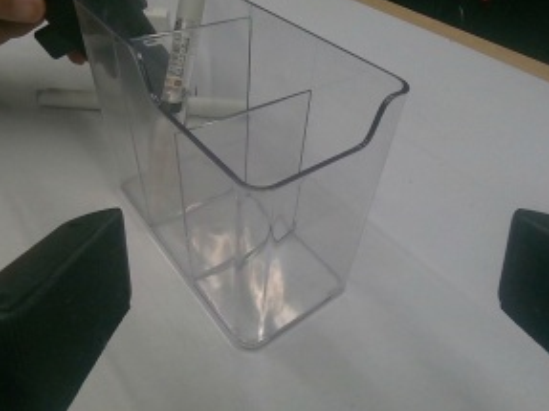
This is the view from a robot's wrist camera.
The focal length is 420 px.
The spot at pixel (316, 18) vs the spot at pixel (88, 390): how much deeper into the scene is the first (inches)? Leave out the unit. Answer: 12.2
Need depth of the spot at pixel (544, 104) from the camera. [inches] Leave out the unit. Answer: 13.8
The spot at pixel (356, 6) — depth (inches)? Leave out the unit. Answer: 19.7
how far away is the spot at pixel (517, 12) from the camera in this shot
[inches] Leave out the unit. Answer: 68.9
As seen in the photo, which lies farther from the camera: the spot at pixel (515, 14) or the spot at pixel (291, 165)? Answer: spot at pixel (515, 14)
